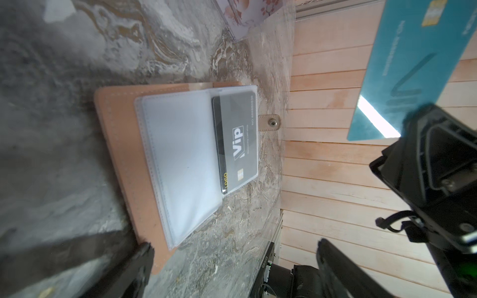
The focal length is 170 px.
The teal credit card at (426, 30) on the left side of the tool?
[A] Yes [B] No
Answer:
B
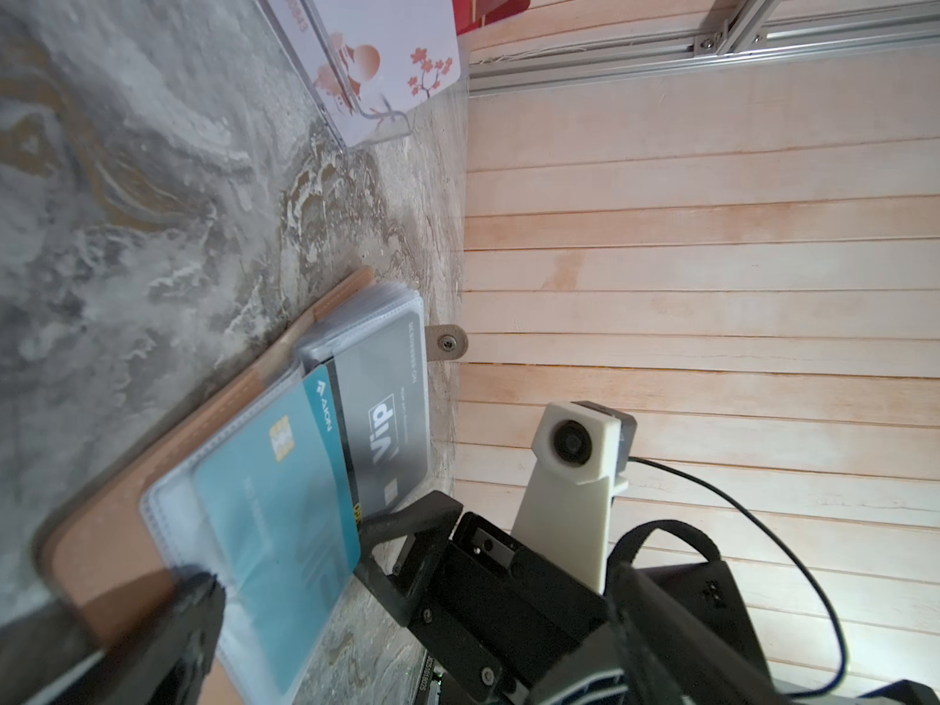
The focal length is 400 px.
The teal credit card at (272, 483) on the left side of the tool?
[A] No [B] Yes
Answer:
B
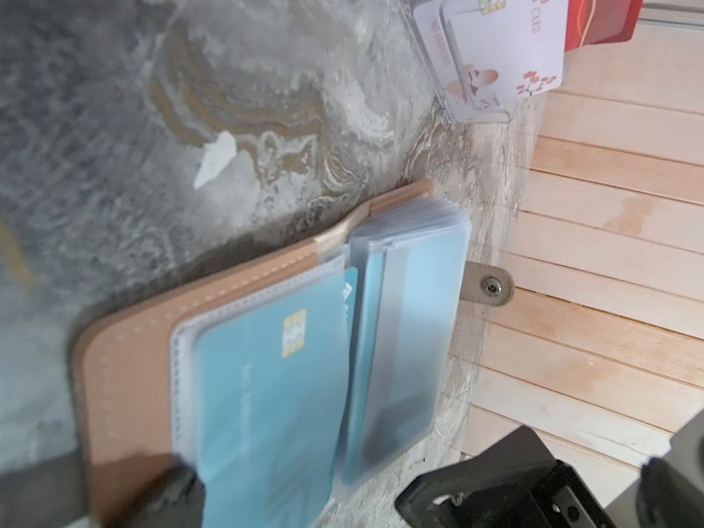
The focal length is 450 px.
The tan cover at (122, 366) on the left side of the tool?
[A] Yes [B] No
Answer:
A
